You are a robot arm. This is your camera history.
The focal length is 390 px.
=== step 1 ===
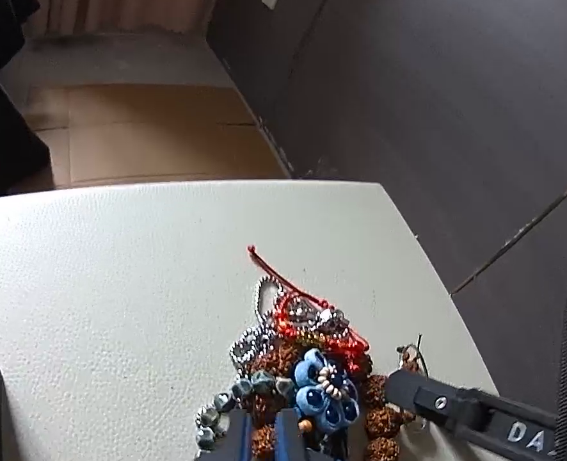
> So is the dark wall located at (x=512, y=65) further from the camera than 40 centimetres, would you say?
yes
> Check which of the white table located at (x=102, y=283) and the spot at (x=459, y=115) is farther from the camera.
the spot at (x=459, y=115)
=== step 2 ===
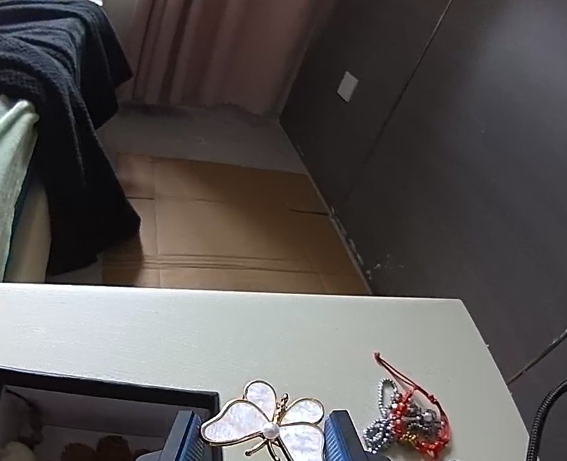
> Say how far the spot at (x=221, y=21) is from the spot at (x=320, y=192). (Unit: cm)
about 72.6 centimetres
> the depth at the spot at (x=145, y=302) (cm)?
about 24.7 centimetres
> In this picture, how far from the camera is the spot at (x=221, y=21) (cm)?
about 127.8 centimetres
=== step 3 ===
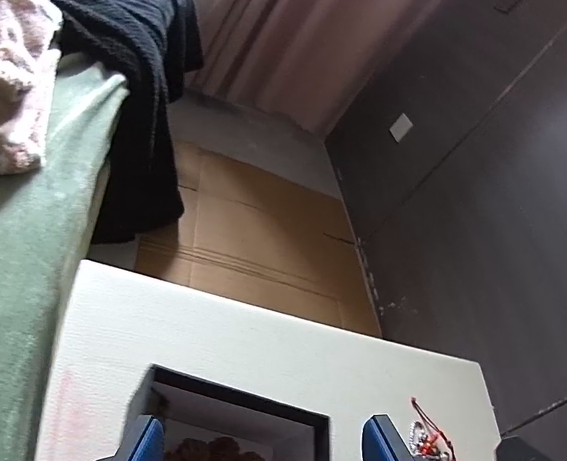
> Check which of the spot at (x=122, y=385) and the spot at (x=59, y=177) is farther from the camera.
the spot at (x=59, y=177)
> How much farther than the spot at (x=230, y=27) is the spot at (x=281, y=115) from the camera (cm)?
about 32.8 centimetres
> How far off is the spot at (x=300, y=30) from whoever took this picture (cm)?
about 133.0 centimetres
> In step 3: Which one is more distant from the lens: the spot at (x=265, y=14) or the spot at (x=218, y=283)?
the spot at (x=265, y=14)
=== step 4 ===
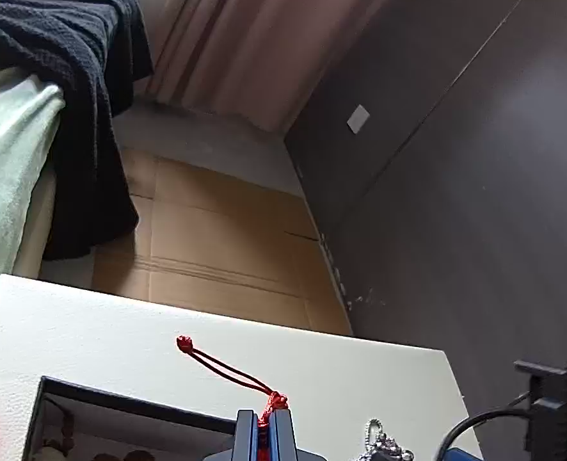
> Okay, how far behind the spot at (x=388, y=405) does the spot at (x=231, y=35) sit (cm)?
about 101.1 centimetres
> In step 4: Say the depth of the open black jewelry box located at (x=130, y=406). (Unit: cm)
about 15.1 centimetres
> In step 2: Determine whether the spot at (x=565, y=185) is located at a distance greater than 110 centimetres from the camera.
no
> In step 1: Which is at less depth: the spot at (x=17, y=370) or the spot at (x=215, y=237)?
the spot at (x=17, y=370)
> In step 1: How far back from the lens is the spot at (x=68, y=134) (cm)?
about 86.6 centimetres
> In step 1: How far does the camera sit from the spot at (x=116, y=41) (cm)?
about 126.2 centimetres
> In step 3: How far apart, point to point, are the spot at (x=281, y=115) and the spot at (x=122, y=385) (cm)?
about 151.1 centimetres
